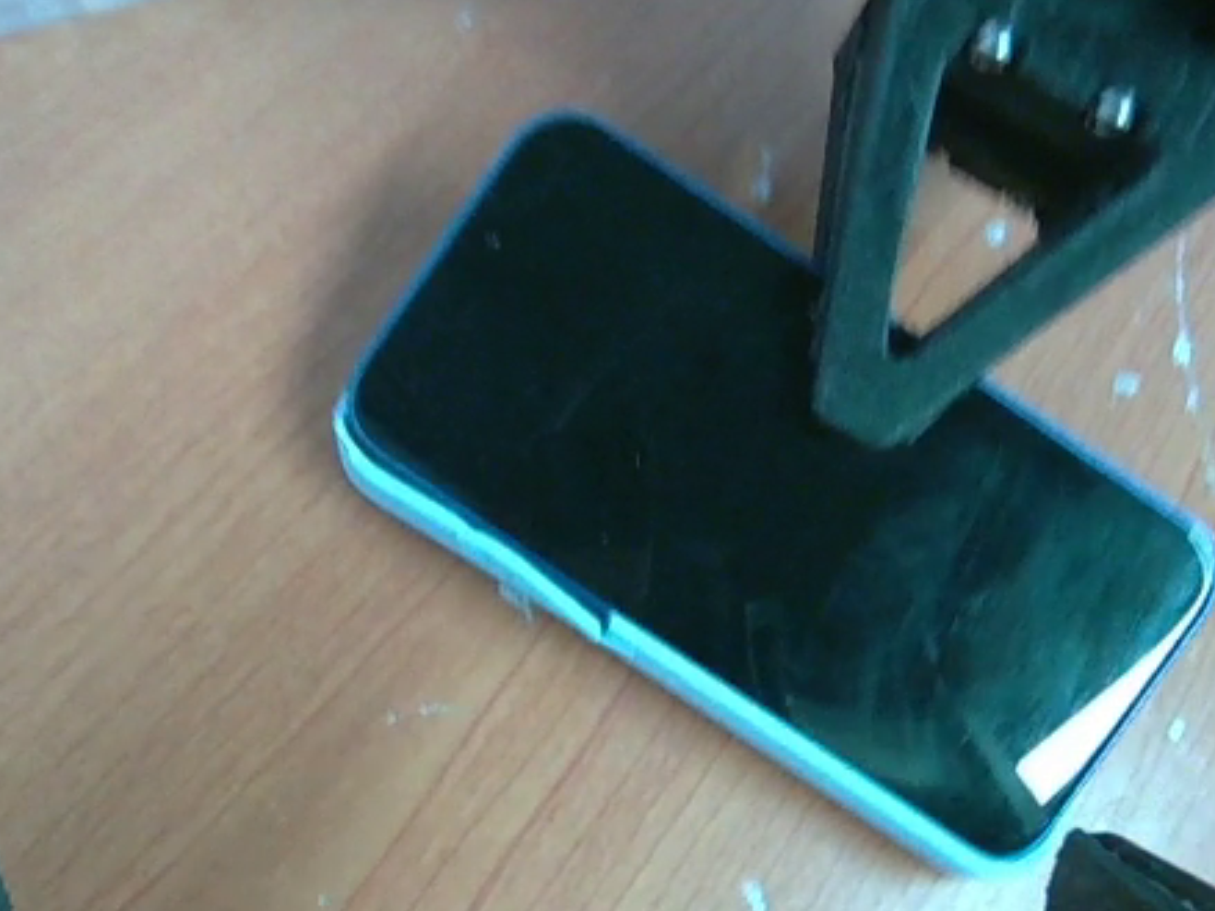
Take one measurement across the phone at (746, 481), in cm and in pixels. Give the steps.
Actual size ≈ 15.0 cm
Edge pixels: (424, 271), (1119, 725)
Apparent size = √((1119 − 424)² + (725 − 271)²) = 830 px
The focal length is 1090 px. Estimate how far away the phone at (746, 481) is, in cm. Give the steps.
Depth = focal length × actual size / apparent size = 1090 × 15.0 / 830 = 19.7 cm
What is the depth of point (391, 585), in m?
0.199
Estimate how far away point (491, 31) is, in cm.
25.1
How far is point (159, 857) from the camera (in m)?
0.175
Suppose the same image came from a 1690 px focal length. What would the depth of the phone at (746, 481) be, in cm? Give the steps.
Depth = focal length × actual size / apparent size = 1690 × 15.0 / 830 = 30.5 cm
